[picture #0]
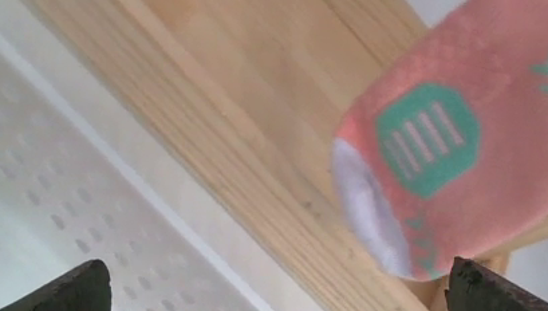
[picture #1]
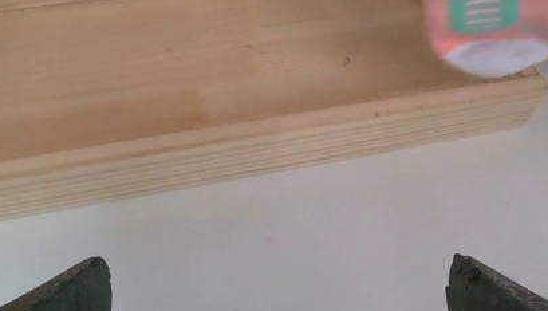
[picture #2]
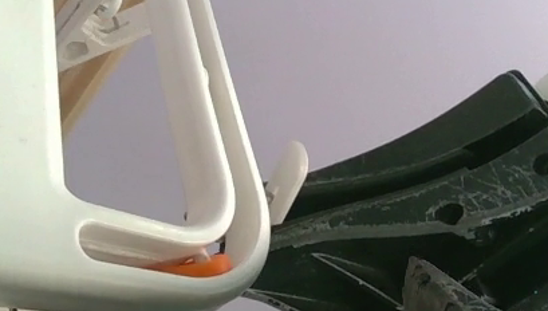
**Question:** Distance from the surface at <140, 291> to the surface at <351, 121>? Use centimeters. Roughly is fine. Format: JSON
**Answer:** {"answer_cm": 58}

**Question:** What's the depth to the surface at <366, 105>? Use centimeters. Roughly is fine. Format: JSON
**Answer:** {"answer_cm": 66}

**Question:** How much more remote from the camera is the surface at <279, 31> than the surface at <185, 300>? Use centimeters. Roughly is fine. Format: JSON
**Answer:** {"answer_cm": 54}

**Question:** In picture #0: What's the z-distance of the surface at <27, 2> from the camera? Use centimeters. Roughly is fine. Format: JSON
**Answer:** {"answer_cm": 31}

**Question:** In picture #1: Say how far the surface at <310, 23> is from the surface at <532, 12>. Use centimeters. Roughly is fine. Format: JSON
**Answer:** {"answer_cm": 22}

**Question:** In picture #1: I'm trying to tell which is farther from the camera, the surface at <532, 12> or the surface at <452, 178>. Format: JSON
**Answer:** {"answer": "surface at <452, 178>"}

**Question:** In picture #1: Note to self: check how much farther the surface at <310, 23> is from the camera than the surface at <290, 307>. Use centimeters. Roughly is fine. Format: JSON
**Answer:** {"answer_cm": 15}

